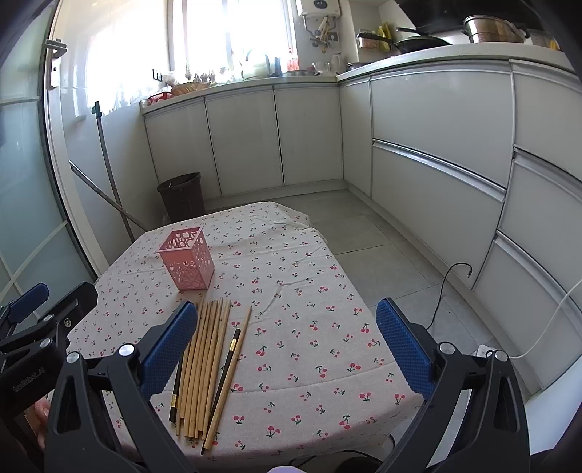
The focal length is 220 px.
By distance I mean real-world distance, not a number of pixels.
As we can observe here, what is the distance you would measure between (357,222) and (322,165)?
0.494 meters

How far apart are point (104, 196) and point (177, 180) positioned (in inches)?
26.26

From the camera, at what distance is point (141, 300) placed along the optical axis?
1.266 ft

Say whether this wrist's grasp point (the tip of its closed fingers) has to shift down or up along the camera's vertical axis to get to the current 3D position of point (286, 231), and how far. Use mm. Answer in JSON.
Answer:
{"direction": "up", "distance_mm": 60}

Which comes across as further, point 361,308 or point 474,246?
point 474,246

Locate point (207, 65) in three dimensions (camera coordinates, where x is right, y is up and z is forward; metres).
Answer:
(-0.658, 1.456, 1.354)

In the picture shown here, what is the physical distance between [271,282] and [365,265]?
0.523 metres

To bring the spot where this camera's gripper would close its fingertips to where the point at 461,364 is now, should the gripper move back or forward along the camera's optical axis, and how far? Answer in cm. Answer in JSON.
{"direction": "back", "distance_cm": 7.8}

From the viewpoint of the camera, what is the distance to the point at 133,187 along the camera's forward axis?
93.3 centimetres

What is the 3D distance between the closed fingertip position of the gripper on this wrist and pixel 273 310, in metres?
0.237

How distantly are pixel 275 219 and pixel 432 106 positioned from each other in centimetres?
62.7

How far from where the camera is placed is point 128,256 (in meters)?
0.545

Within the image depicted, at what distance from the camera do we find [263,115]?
1159mm

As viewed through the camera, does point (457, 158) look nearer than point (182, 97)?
Yes

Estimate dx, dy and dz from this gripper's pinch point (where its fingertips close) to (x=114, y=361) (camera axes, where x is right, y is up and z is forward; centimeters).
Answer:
(-6.3, -0.7, -7.6)

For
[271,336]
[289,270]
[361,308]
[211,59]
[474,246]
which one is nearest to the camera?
[271,336]

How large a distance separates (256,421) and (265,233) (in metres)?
0.423

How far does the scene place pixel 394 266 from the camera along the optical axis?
2.583ft

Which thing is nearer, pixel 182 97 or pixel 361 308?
pixel 361 308

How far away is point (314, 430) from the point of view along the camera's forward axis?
18.2 centimetres

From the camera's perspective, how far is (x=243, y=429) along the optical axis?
18.7 cm

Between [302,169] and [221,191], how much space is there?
53.4cm

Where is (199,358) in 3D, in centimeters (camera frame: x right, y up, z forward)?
(-12.6, -17.0, 27.4)

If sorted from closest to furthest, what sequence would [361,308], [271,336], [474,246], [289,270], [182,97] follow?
[271,336]
[361,308]
[289,270]
[474,246]
[182,97]

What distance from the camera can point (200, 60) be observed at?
4.347 ft

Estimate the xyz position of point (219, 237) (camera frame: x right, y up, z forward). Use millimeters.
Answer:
(-174, 8, 559)

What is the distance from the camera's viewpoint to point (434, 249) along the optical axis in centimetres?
69.6
